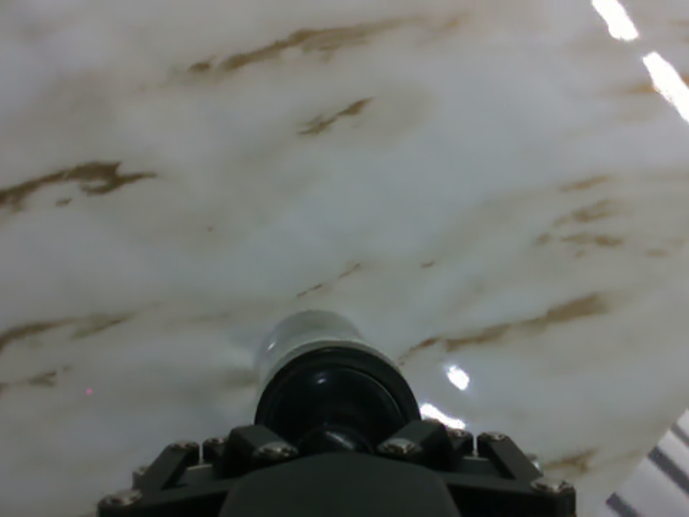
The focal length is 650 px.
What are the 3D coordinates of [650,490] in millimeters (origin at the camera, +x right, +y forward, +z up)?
(188, 400, -142)

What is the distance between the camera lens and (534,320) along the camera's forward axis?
1.257ft

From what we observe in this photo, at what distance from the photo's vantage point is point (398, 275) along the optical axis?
37.3 cm

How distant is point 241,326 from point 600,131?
0.776ft

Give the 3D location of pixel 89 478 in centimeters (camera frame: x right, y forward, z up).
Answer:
(-14.1, 36.3, -12.2)

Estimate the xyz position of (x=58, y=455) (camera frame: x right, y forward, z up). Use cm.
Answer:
(-15.7, 36.0, -10.8)

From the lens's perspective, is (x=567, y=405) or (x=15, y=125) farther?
(x=567, y=405)

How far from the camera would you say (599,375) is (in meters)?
0.390

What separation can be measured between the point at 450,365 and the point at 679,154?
0.185 meters

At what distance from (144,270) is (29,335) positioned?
0.229ft

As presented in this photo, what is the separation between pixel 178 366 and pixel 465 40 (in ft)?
0.803

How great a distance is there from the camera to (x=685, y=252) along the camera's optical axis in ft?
1.277

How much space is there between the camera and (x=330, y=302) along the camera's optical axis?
14.57 inches

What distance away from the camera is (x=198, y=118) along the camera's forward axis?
14.00 inches

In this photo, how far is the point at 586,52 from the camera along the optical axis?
0.375 m

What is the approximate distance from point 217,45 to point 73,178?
0.348 ft

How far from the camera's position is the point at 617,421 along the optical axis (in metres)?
0.393

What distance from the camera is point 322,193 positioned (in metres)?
0.365

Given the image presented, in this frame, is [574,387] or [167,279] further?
[574,387]

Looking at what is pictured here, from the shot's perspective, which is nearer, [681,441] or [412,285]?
[412,285]

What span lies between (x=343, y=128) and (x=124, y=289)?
151 mm
